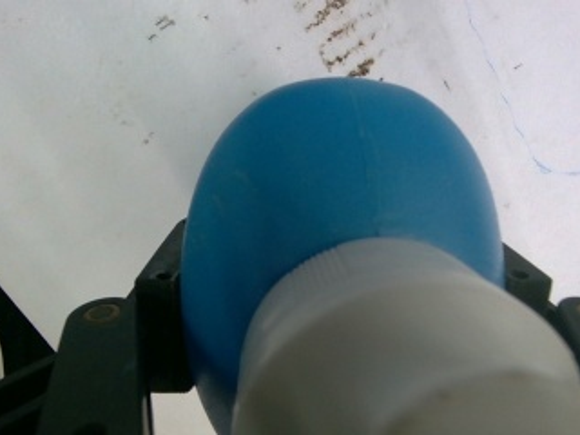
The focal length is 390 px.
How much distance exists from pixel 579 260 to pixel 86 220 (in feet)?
0.953

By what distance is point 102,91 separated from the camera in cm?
20.1

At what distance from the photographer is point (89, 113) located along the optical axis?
0.668ft

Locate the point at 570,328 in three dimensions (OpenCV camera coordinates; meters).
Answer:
(0.056, 0.022, 0.079)

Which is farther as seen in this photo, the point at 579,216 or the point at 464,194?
the point at 579,216

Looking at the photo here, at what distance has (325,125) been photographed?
9.0cm

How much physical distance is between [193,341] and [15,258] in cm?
18.6

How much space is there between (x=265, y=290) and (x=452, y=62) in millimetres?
182

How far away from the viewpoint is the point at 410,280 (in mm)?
64

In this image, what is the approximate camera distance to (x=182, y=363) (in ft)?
0.312

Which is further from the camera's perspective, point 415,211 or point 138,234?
point 138,234

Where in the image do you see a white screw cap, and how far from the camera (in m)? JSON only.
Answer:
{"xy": [408, 348], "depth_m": 0.053}

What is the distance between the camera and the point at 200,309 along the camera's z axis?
8.9 cm

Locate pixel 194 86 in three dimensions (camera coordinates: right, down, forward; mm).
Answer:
(-49, -68, 203)

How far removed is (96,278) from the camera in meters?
0.225

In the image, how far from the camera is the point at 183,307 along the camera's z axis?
9.3 cm

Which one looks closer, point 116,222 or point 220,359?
point 220,359

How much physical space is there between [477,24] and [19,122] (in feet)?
0.800
